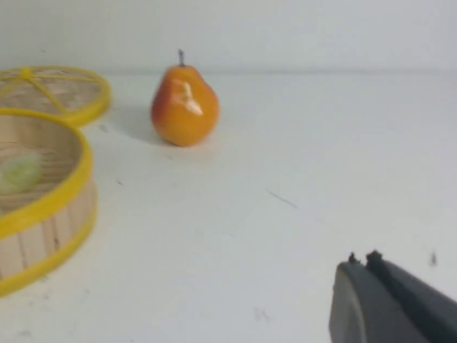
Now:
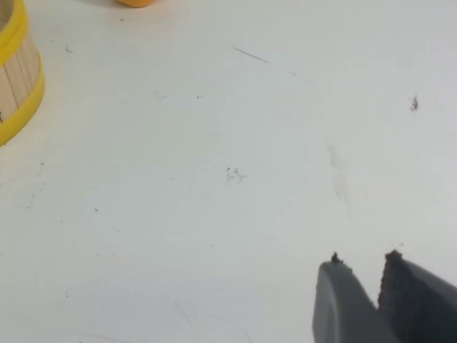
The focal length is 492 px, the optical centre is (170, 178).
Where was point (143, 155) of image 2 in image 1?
[180, 293]
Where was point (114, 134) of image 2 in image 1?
[155, 269]
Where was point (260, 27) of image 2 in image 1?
[294, 175]
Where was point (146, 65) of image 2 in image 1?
[188, 203]
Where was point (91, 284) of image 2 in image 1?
out of view
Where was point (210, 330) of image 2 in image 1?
out of view
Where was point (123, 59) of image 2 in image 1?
[168, 196]
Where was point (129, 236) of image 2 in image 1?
out of view
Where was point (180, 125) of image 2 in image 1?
[215, 266]
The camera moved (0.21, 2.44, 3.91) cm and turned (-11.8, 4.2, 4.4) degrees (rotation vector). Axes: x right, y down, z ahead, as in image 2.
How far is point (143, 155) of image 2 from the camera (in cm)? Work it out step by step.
Match in image 1: (180, 293)
Lens distortion: small
With the camera's turn undone = (180, 293) rotated by (11.8, -4.2, -4.4) degrees = (149, 190)
Shift in y = 190 − 155 = 35 px
Pixels from centre = 190 − 178 = 12 px
Depth = (focal length × move down − pixels from centre × move ahead) ÷ shift = (492 × 2.44 − 12 × 3.91) ÷ 35 = (1200.48 − 46.92) ÷ 35 = 1153.56 ÷ 35 = 33.0 cm
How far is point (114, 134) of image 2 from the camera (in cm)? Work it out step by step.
Match in image 1: (155, 269)
Lens distortion: small
With the camera's turn undone = (155, 269) rotated by (11.8, -4.2, -4.4) degrees = (122, 169)
Shift in y = 169 − 134 = 35 px
Pixels from centre = 169 − 178 = -9 px
Depth = (focal length × move down − pixels from centre × move ahead) ÷ shift = (492 × 2.44 − (-9) × 3.91) ÷ 35 = (1200.48 − (-35.19)) ÷ 35 = 1235.67 ÷ 35 = 35.3 cm
